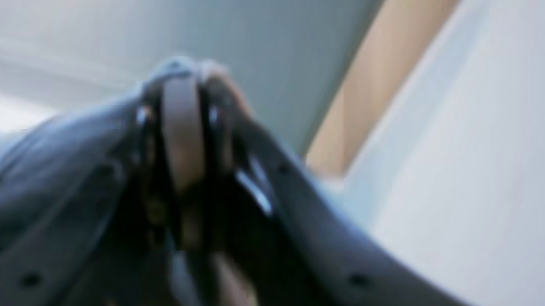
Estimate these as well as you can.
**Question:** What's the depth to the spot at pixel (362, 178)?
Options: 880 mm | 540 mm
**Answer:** 540 mm

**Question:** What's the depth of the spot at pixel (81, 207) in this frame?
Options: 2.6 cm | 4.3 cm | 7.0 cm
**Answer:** 7.0 cm

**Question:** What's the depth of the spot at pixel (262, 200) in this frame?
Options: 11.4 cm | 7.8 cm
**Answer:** 7.8 cm

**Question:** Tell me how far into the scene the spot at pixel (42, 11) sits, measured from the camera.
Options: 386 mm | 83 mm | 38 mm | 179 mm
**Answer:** 386 mm

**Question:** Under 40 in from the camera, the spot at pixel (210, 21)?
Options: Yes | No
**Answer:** Yes

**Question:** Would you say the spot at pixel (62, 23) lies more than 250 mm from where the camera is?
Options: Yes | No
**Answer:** Yes

